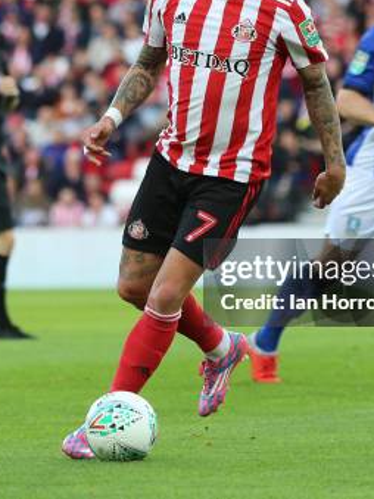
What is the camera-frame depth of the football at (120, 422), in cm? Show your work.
Edge pixels: (81, 427), (158, 427)
Actual span across the view ≈ 31.2 cm
Span in pixels = 158 − 81 = 77 px
Focal length ≈ 3730 px
Distance = focal length × actual span / span in pixels = 3730 × 31.2 / 77 = 1511.4 cm
